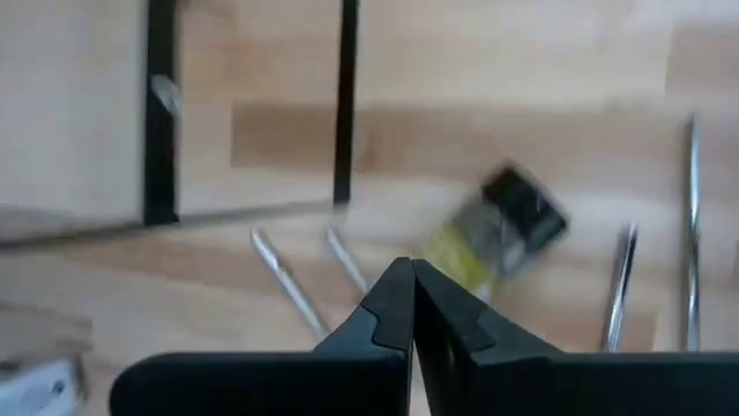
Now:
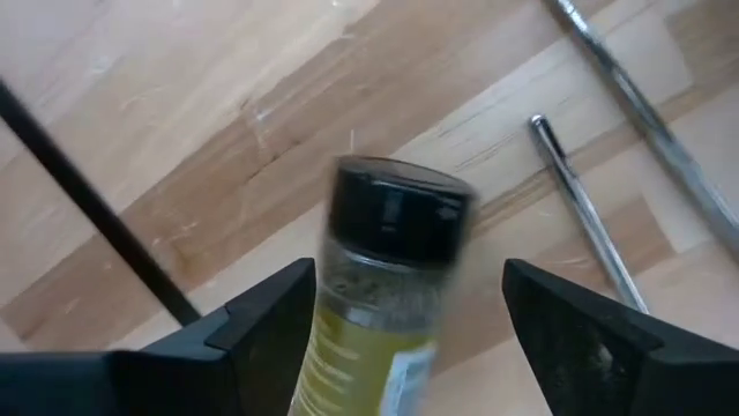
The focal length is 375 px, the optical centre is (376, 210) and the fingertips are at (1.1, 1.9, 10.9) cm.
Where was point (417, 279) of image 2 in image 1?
[514, 236]
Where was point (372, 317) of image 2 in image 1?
[479, 242]
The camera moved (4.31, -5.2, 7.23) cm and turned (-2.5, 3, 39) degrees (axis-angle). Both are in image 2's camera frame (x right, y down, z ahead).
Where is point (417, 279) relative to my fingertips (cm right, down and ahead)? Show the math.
In image 1: (514, 236)
Lens distortion: small
With the camera's turn undone = (514, 236) rotated by (2.5, -3, -39) degrees = (474, 136)
Shift in y = 136 - 279 = -143 px
Pixels from centre = 136 - 210 = -74 px
Depth = (focal length * move down - pixels from centre * move ahead) / shift = (375 * (-5.2) - (-74) * 7.23) / (-143) = (-1950 - (-535.02)) / (-143) = -1414.98 / (-143) = 9.9 cm
Right of the camera = (x - centre x) * depth / focal length = (417 - 376) * 9.9 / 375 = 1.1 cm
Down from the camera = (y - centre y) * depth / focal length = (279 - 210) * 9.9 / 375 = 1.8 cm
From the fingertips = (right, down, depth) - fingertips = (1.1, 1.8, 9.9) - (1.1, 1.9, 10.9) = (0.0, -0.1, -1.0) cm
Between the fingers? yes
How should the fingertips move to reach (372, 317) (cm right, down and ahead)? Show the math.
In image 1: (479, 242)
Lens distortion: small
With the camera's turn undone = (479, 242) rotated by (2.5, -3, -39) degrees = (452, 162)
Shift in y = 162 - 317 = -155 px
Pixels from centre = 162 - 210 = -48 px
Depth = (focal length * move down - pixels from centre * move ahead) / shift = (375 * (-5.2) - (-48) * 7.23) / (-155) = (-1950 - (-347.04)) / (-155) = -1602.96 / (-155) = 10.3 cm
Right of the camera = (x - centre x) * depth / focal length = (372 - 376) * 10.3 / 375 = -0.1 cm
Down from the camera = (y - centre y) * depth / focal length = (317 - 210) * 10.3 / 375 = 2.9 cm
From the fingertips = (right, down, depth) - fingertips = (-0.1, 2.9, 10.3) - (1.1, 1.9, 10.9) = (-1.2, 1.0, -0.6) cm
Between the fingers? yes
